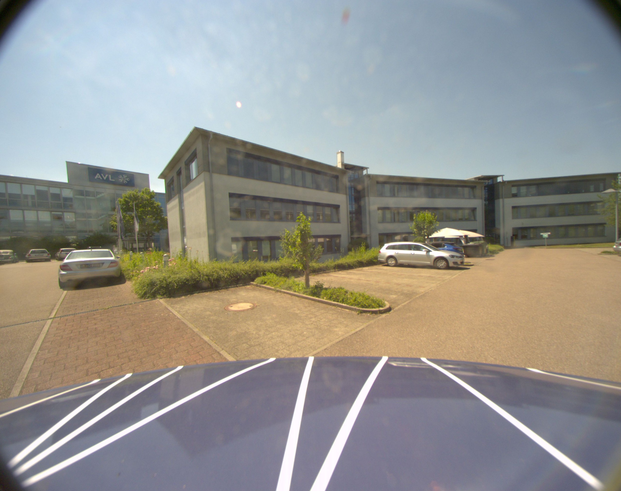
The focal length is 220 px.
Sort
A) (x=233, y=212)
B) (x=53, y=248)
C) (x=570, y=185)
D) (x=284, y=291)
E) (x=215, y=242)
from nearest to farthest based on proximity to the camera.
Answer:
(x=284, y=291)
(x=215, y=242)
(x=233, y=212)
(x=53, y=248)
(x=570, y=185)

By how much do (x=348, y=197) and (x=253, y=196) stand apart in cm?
1199

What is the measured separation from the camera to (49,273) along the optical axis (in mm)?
14634

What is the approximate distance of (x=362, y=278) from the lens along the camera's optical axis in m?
10.0

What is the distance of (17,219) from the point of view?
97.3 feet

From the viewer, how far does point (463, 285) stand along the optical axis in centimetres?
797

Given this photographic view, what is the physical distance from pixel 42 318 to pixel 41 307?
1618mm

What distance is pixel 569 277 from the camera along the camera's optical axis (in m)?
8.53

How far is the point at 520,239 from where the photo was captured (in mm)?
32942

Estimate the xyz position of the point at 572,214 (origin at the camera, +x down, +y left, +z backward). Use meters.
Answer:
(-4.98, -38.57, -32.19)

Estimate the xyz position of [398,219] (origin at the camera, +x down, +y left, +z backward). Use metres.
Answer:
(-3.77, -11.57, -29.08)

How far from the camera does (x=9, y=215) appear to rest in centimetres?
2911

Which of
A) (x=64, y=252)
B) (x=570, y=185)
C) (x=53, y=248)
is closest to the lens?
(x=64, y=252)

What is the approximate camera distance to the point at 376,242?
26.7m

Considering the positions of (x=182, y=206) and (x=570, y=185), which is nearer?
(x=182, y=206)

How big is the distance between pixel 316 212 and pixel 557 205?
37429 mm

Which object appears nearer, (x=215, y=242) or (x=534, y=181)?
(x=215, y=242)

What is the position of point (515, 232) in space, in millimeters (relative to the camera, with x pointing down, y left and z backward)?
(-2408, -31077, -33199)

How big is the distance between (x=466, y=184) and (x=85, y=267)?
3961 centimetres

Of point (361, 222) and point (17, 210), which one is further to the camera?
point (17, 210)

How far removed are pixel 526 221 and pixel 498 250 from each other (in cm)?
1749

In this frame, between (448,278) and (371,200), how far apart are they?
18317 millimetres

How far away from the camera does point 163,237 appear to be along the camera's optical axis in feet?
138
